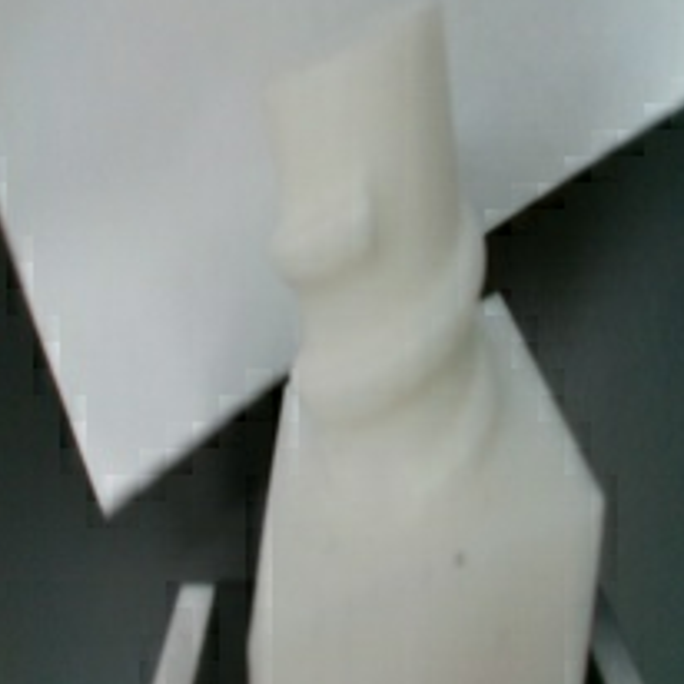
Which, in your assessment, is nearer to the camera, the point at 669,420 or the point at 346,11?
the point at 346,11

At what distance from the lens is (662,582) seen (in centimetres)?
11.7

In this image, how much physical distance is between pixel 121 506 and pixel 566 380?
8.4 centimetres

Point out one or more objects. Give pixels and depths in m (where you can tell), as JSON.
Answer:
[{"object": "white sheet", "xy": [131, 270], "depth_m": 0.084}, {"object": "held leg", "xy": [396, 370]}]

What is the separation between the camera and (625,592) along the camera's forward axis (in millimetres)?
115

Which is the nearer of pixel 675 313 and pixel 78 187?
pixel 78 187

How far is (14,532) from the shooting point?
0.294 feet

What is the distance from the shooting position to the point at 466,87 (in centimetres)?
8.7

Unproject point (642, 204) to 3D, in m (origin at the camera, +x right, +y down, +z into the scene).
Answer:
(0.057, -0.015, 0.098)

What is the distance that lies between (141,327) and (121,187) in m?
0.013

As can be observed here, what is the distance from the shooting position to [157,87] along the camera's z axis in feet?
0.261

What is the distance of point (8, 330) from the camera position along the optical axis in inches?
3.29

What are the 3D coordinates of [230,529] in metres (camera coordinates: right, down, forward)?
(-0.020, 0.019, 0.096)

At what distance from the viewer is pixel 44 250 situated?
0.081 meters

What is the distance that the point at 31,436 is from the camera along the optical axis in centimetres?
8.7

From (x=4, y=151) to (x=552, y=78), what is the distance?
86 mm

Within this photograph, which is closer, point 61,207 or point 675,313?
point 61,207
